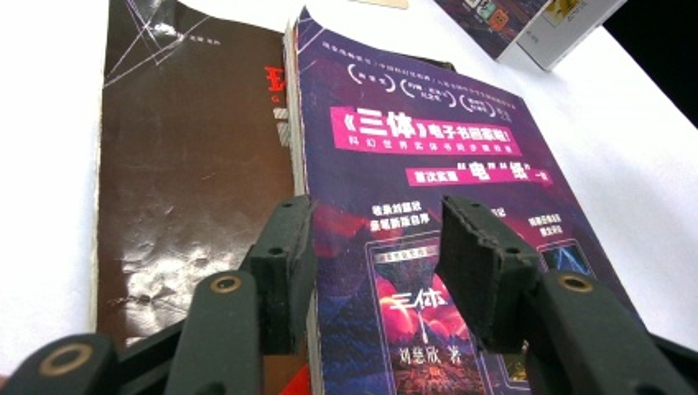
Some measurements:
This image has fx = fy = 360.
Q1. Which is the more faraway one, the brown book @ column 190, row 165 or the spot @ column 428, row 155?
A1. The spot @ column 428, row 155

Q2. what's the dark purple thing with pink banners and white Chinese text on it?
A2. It's a book or magazine with a printed cover.

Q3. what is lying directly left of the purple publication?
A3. A brown, glossy-covered book or magazine is lying to its left.

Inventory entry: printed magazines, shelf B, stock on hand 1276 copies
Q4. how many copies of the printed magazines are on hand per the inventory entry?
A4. The entry lists 1276 copies on hand.

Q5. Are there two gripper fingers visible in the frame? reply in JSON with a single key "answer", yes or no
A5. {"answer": "yes"}

